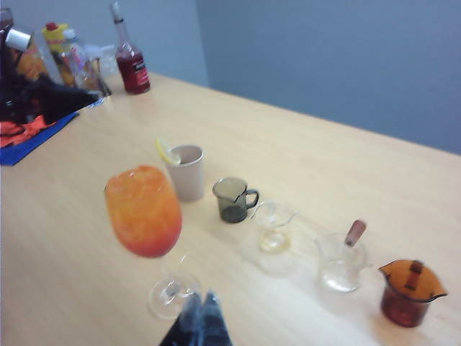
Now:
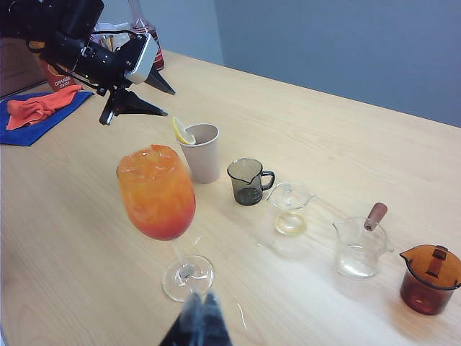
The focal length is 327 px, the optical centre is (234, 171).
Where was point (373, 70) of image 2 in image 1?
[352, 93]
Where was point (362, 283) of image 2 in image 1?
[345, 298]
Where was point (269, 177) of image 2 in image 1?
[254, 196]
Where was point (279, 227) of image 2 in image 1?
[264, 244]
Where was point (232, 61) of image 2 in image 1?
[217, 83]
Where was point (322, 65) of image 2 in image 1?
[303, 88]
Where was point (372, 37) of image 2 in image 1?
[350, 63]
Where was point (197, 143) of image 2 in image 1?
[181, 163]
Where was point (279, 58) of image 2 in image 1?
[263, 81]
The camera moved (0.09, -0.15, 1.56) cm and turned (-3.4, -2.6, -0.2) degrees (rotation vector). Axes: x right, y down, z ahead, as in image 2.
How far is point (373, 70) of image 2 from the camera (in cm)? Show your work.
In image 1: (352, 93)
Lens distortion: small
With the camera's turn undone = (352, 93) rotated by (3.4, 2.6, 0.2) degrees = (371, 71)
Shift in x = 371 − 373 = -2 px, too small to triangulate
Depth ≈ 148.0 cm
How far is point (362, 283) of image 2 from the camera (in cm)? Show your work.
In image 1: (345, 298)
Lens distortion: small
With the camera's turn undone = (345, 298) rotated by (3.4, 2.6, 0.2) degrees = (359, 278)
Shift in y = 278 − 283 = -5 px, too small to triangulate
Depth ≈ 42.4 cm
